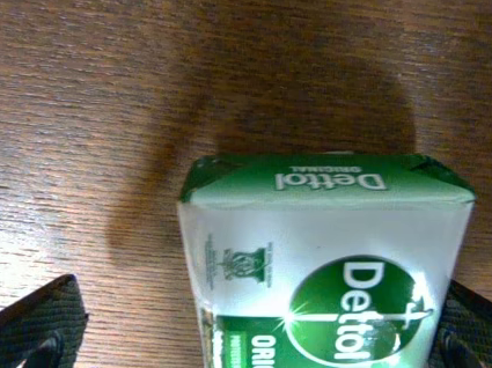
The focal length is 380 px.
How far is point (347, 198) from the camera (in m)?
0.067
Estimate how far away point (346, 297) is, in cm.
7.2
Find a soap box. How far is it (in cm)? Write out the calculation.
Position in the image: (328, 264)
Endpoints: (186, 260), (455, 260)
Apparent span = 455 − 186 = 269 px
Actual span ≈ 5.2 cm
Depth = focal length × actual span / apparent span = 380 × 5.2 / 269 = 7.3 cm
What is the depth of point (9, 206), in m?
0.099
